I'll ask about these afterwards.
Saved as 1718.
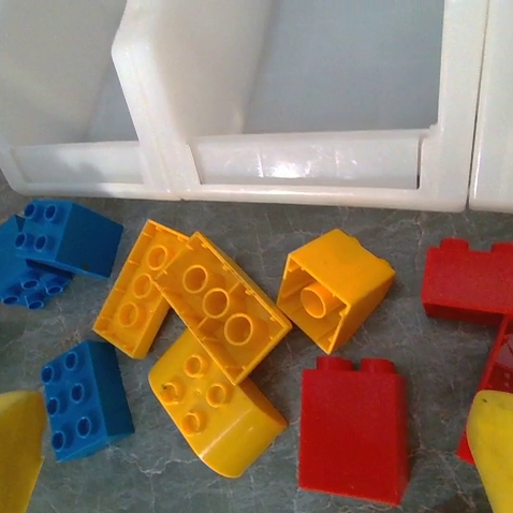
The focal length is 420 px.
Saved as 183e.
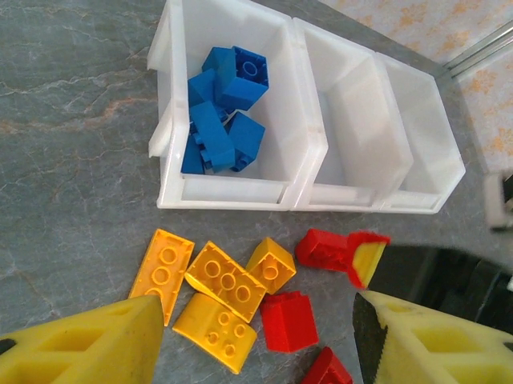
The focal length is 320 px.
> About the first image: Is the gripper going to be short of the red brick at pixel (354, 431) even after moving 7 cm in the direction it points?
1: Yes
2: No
2
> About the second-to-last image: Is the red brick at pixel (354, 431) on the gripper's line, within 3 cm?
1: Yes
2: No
2
